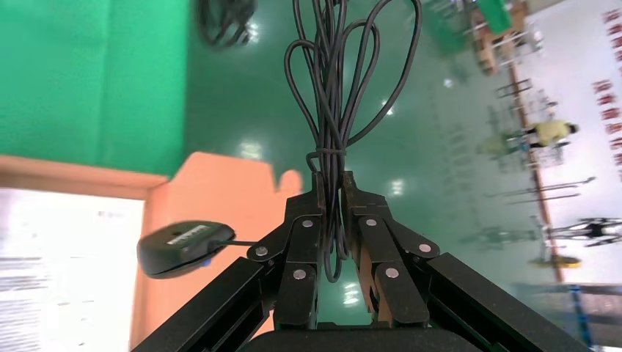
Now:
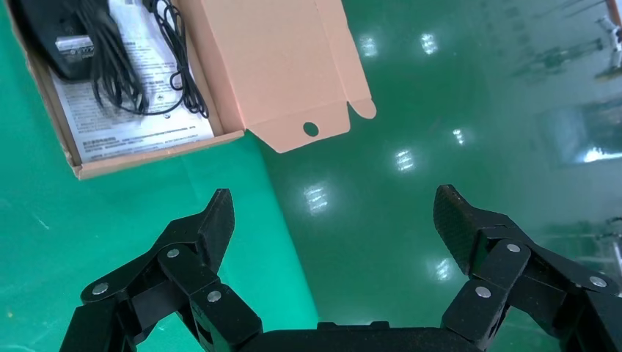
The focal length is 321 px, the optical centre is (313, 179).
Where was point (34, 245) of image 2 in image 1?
out of view
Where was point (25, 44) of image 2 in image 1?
out of view
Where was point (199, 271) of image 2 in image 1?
on the gripper
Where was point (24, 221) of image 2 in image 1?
out of view
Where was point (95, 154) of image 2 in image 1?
out of view
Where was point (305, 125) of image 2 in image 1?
out of view
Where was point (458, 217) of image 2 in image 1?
on the gripper
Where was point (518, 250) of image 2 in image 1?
on the gripper
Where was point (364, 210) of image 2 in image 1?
out of view
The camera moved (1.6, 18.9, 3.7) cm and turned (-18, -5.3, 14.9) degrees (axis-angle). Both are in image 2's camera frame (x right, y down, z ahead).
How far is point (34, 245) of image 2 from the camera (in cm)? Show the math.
Same point in image 1: out of view, so can't triangulate
Estimated depth ≈ 30.1 cm
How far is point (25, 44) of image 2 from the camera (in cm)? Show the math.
Same point in image 1: out of view, so can't triangulate
Estimated depth ≈ 31.3 cm
